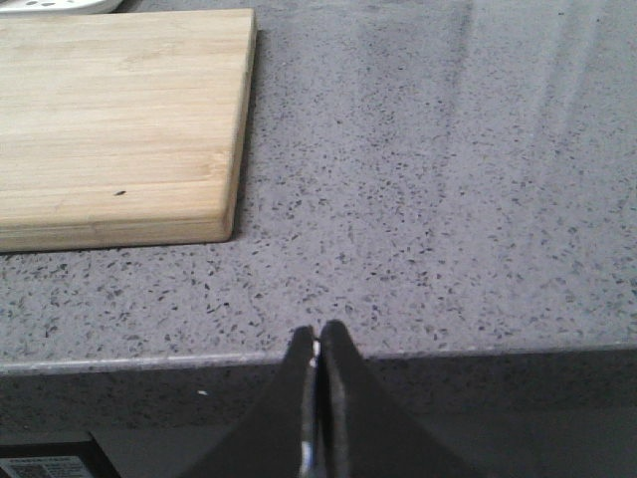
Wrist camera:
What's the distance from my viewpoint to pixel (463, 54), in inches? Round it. 13
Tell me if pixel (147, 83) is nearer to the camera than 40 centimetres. yes
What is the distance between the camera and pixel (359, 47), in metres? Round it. 0.34
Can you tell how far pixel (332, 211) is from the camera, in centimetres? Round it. 21
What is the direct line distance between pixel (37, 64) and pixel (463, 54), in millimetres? 267
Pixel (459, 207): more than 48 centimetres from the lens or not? no
